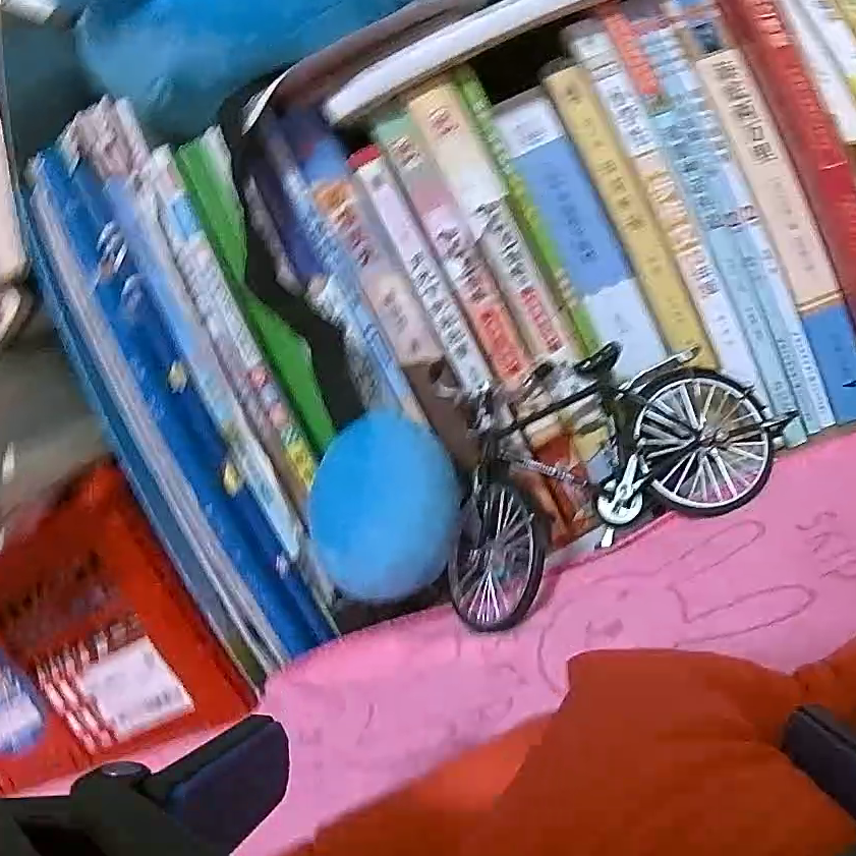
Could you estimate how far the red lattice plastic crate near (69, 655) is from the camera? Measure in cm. 34.4 centimeters
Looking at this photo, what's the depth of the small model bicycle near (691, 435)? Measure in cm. 32.0 centimeters
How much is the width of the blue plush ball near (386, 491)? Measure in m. 0.061 meters
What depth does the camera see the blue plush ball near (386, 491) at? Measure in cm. 29.2 centimeters
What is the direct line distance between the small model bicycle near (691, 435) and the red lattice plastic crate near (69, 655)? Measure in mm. 331 millimeters
